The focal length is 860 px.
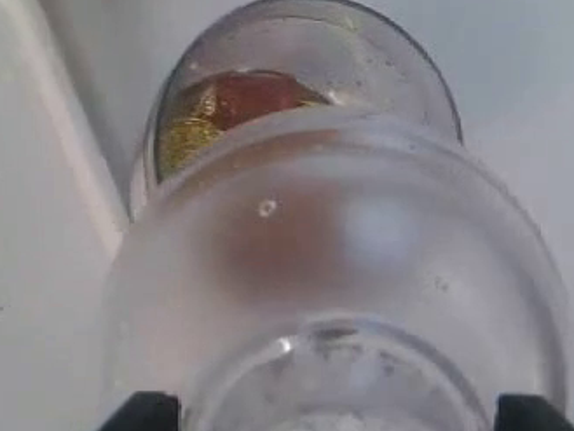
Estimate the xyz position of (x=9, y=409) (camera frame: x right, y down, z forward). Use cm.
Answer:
(-10.7, 7.5, 33.8)

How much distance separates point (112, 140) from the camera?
1.174 ft

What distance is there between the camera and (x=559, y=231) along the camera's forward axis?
40.5cm

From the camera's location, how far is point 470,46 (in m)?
0.402

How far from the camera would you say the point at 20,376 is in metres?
0.340

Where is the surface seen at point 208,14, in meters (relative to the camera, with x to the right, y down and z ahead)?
(-0.034, -0.087, 0.374)

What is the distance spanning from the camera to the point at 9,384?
0.339 m

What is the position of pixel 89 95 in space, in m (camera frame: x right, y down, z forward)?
(-0.081, -0.050, 0.358)

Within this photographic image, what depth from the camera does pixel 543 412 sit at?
0.353ft

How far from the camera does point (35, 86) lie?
1.147 ft

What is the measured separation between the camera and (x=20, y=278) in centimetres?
34.3

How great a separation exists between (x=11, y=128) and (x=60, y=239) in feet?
0.158

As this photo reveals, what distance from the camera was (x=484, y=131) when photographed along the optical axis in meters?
0.400
